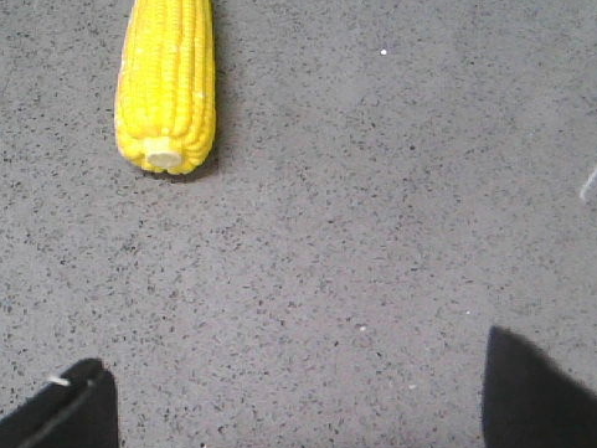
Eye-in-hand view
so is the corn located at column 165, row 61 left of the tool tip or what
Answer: Yep.
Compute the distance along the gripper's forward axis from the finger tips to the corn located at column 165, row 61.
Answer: 9.0 in along the approach axis.
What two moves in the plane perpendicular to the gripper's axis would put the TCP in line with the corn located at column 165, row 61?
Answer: It's 2.8 in left and 1.6 in up in the gripper's frame.
